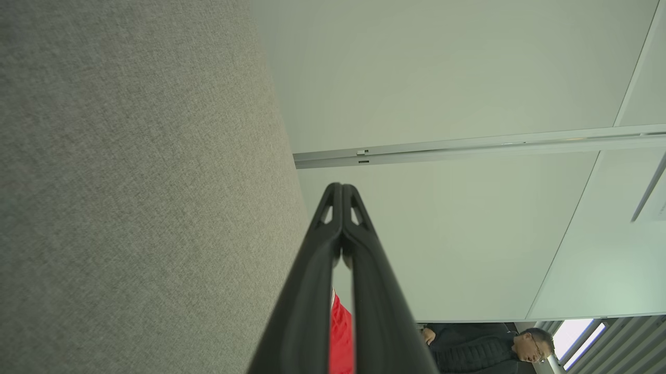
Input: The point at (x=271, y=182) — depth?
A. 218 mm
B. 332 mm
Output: B
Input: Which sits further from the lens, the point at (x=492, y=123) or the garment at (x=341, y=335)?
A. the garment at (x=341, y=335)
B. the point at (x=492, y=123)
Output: B
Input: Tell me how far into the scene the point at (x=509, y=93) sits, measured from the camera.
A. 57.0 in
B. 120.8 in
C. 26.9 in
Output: C
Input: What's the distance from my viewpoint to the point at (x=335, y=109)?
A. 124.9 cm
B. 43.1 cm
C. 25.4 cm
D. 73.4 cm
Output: D
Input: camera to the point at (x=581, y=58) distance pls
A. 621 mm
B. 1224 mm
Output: A
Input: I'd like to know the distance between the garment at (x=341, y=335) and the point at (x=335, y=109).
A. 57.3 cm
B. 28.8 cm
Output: A
